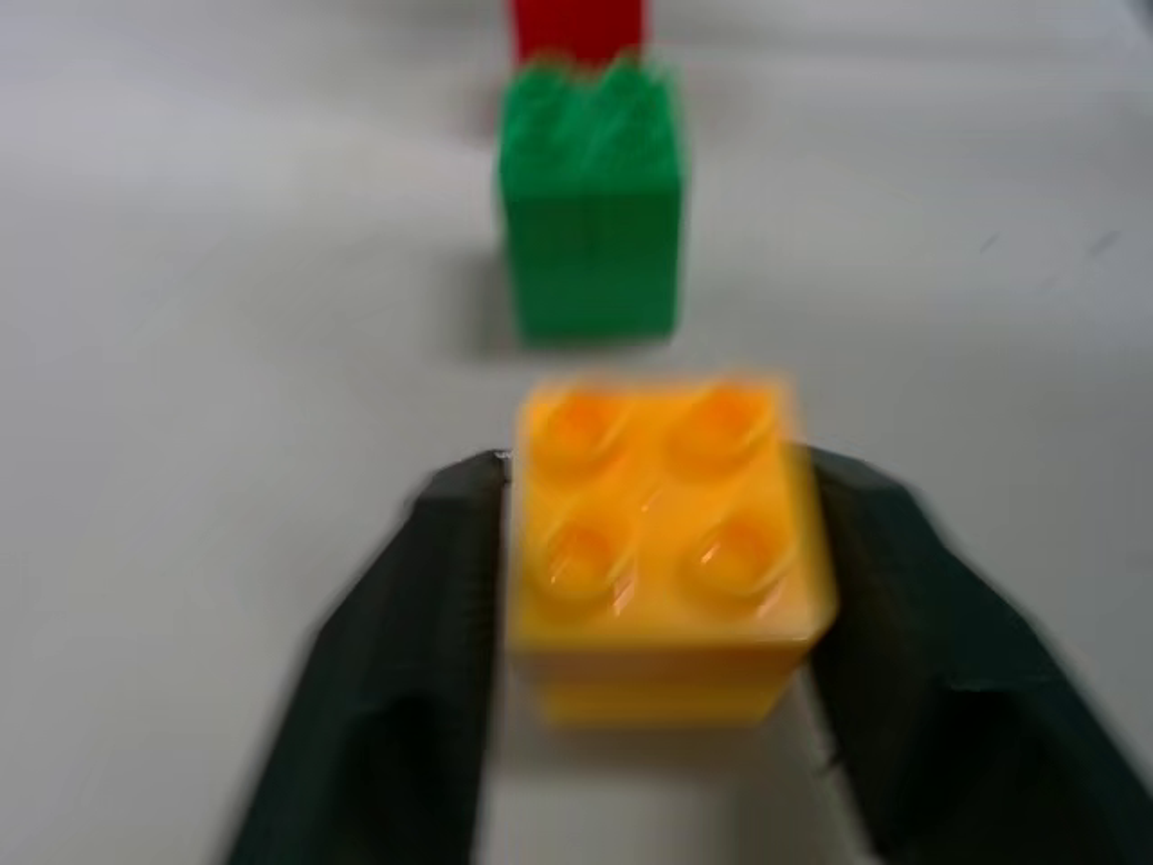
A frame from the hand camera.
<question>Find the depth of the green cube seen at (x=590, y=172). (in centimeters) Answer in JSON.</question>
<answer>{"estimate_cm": 11}</answer>
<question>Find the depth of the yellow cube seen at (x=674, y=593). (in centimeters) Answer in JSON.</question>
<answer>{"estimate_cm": 8}</answer>
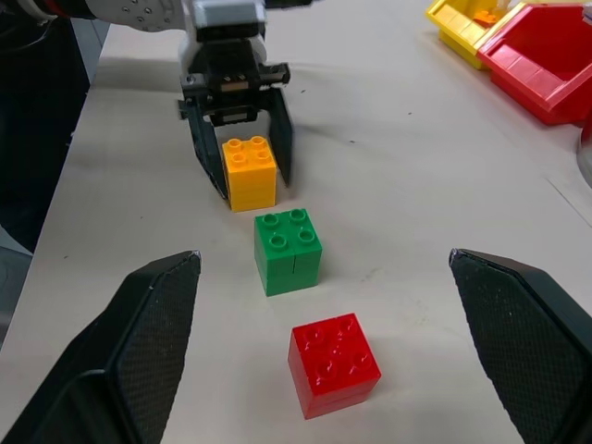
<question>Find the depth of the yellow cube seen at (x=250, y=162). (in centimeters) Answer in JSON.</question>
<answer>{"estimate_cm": 23}</answer>
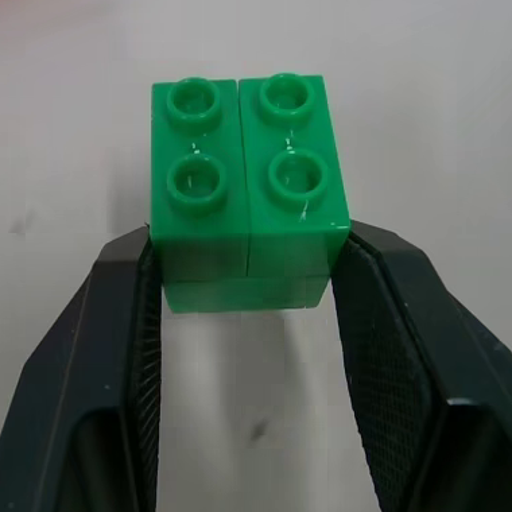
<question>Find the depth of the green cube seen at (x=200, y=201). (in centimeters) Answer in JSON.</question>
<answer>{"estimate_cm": 9}</answer>
